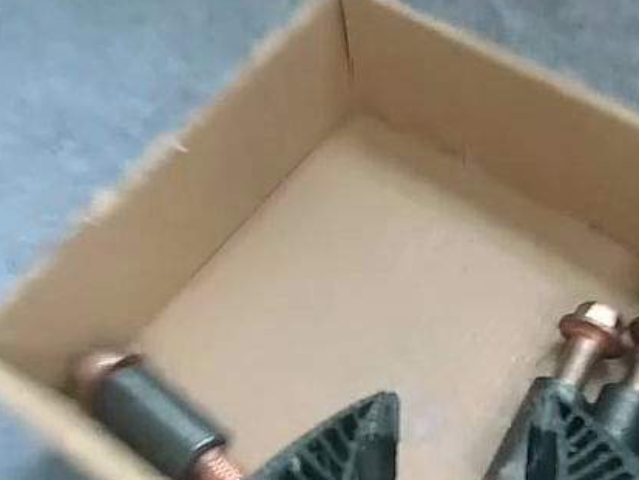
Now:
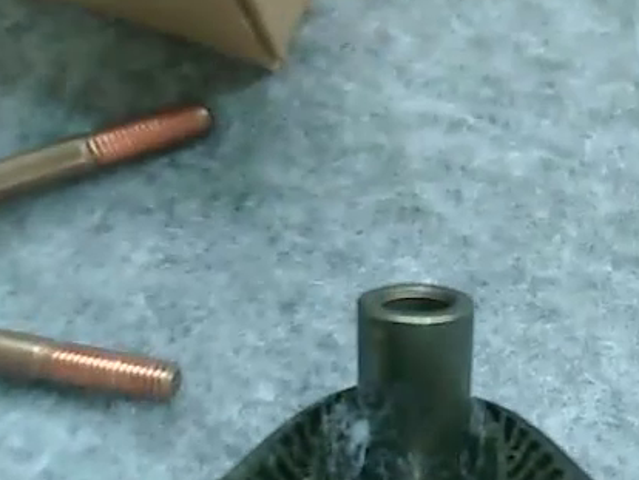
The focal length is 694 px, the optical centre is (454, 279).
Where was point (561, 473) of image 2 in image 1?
on the gripper
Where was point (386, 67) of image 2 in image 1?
out of view
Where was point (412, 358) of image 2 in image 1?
moved
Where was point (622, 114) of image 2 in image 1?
out of view
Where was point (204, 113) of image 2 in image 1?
out of view
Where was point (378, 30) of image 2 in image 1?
out of view
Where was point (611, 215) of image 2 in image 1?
out of view
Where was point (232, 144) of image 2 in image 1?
out of view
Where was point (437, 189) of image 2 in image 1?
out of view
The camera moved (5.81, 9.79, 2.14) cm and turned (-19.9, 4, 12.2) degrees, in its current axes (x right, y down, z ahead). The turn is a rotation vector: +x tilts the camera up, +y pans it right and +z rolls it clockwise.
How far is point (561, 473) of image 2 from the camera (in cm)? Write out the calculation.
Same point in image 1: it moves with the camera, so can't triangulate
Estimated depth ≈ 10.1 cm
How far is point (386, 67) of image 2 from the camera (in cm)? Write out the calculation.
Same point in image 1: out of view, so can't triangulate
Estimated depth ≈ 17.6 cm
